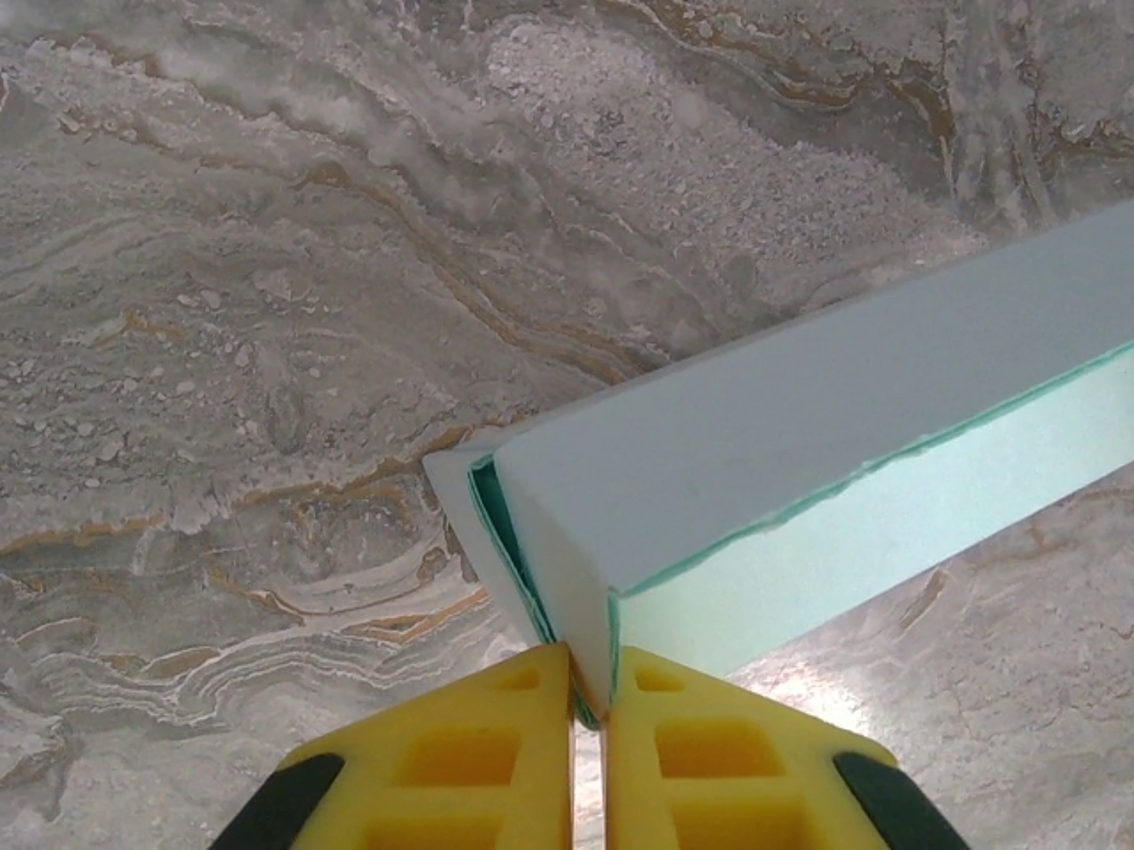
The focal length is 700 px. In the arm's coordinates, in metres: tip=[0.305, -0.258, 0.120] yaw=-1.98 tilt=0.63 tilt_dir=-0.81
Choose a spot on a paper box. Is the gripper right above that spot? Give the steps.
Paper box: pixel (695, 514)
Spot straight below the gripper: (484, 600)
Gap right in the picture: about 0.012 m
Gap up in the picture: about 0.023 m
Picture right, in the arm's axes = (cos(yaw), sin(yaw)) = (cos(-1.98), sin(-1.98)) = (-0.398, -0.917)
Picture up, in the arm's axes = (-sin(yaw), cos(yaw)) = (0.917, -0.398)
Move = gap right * picture right + gap up * picture up = 0.012 * (-0.398, -0.917) + 0.023 * (0.917, -0.398) = (0.016, -0.020) m
Target = tip + move = (0.305, -0.258) + (0.016, -0.020) = (0.321, -0.278) m
Length of the move = sqrt(0.016^2 + (-0.020)^2) = 0.026 m
Lined up (within 0.02 m)? 0.026 >= 0.02, so no
